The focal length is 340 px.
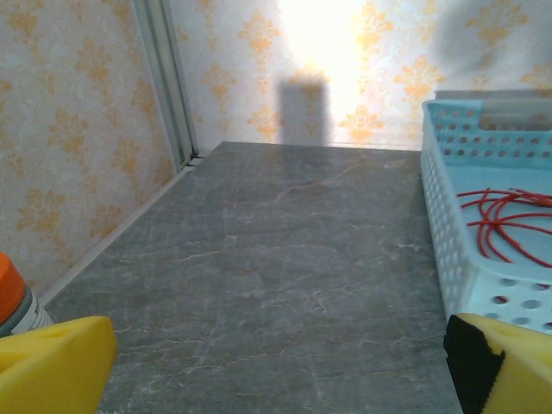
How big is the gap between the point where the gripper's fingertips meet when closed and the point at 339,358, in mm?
152

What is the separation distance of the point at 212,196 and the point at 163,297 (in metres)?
0.162

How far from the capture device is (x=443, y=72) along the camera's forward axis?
1.379 feet

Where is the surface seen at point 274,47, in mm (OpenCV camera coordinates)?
(4, -221, 465)

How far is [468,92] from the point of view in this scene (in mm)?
423

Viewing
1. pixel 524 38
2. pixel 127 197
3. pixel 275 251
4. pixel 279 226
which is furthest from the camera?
pixel 127 197

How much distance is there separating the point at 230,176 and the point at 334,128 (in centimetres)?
17.0

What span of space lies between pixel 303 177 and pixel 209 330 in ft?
0.804

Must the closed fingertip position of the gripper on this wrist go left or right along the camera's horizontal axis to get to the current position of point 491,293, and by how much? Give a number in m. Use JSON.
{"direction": "right", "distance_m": 0.119}

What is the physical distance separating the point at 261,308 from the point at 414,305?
11.5cm

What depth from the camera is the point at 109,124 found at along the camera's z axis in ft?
1.415

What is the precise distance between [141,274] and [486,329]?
287 millimetres

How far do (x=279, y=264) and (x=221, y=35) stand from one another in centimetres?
35.1

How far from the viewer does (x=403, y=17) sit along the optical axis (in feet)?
1.322

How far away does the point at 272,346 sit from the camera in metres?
0.235

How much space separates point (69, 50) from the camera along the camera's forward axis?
1.206ft

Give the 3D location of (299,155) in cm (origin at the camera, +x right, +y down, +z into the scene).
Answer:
(4.0, -7.6, 49.4)

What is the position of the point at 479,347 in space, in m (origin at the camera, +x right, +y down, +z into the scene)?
(0.048, 0.032, 0.078)

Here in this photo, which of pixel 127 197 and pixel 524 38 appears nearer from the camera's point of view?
pixel 524 38

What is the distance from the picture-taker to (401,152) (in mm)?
479

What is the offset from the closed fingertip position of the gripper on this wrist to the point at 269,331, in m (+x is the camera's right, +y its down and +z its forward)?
(-0.003, 0.055, 0.152)

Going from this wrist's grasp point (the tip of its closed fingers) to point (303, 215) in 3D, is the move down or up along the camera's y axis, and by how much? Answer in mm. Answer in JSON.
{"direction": "up", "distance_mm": 27}

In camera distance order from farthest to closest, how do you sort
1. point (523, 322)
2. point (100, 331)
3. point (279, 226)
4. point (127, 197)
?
point (127, 197) > point (279, 226) > point (523, 322) > point (100, 331)

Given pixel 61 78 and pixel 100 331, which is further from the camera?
pixel 61 78

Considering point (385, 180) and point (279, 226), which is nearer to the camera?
point (279, 226)

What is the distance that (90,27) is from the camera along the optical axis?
0.390 metres

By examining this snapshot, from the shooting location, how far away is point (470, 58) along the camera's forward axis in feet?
1.327
